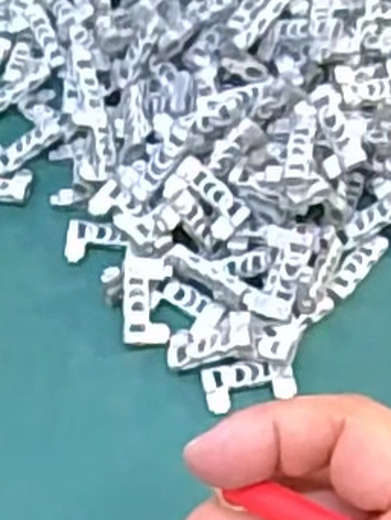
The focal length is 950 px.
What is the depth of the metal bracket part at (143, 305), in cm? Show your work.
Endpoints: (145, 256), (144, 346)
True size ≈ 3.1 cm
Size in pixels = √((145 − 144)² + (346 − 256)²) = 90 px
Distance = focal length × true size ÷ size in pixels = 950 × 3.1 ÷ 90 = 32.7 cm
